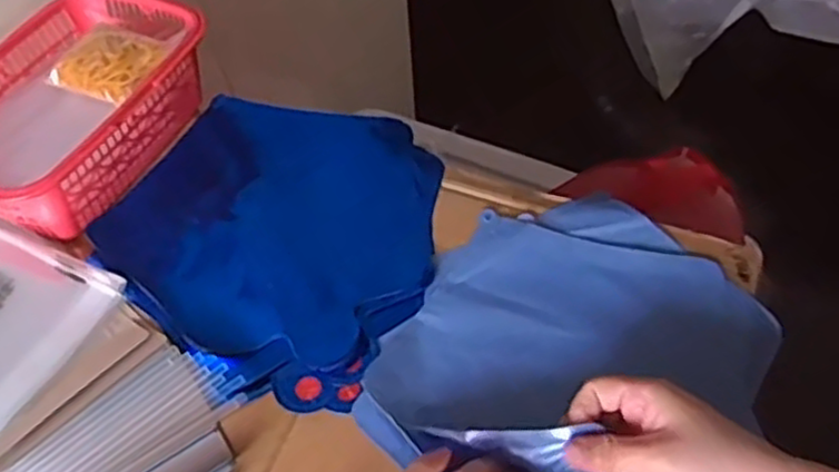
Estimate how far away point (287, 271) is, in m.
0.559
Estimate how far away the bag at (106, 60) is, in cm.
59.1
